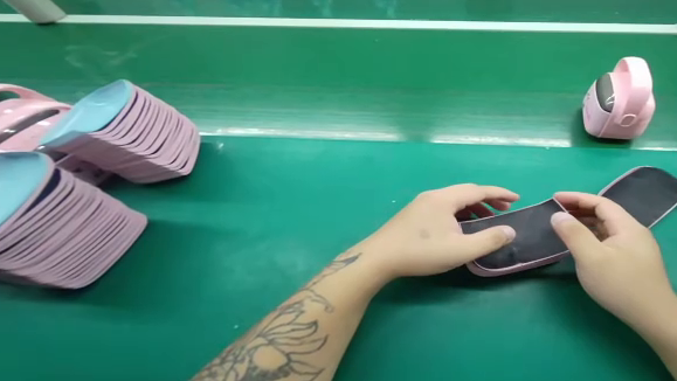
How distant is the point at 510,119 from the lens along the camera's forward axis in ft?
1.559

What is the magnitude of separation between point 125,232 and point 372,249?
28.3cm

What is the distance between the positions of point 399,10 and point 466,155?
74.6 centimetres

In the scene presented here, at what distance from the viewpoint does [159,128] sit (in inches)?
19.11

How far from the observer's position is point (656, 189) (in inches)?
13.08

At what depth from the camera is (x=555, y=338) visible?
0.299 meters

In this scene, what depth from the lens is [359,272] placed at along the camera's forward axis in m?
0.297

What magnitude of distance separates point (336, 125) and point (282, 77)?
0.199m

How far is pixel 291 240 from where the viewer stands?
0.426 metres

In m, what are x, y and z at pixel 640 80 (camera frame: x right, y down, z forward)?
(0.333, -0.161, 0.322)

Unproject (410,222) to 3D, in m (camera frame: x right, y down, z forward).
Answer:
(0.060, 0.035, 0.301)

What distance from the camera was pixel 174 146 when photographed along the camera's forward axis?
50.4 cm

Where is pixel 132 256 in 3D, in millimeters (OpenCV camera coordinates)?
(-200, 85, 475)

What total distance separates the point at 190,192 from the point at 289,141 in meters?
0.138

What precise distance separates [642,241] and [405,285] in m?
0.221

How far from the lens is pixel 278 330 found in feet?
0.983

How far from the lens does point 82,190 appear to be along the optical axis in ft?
1.359
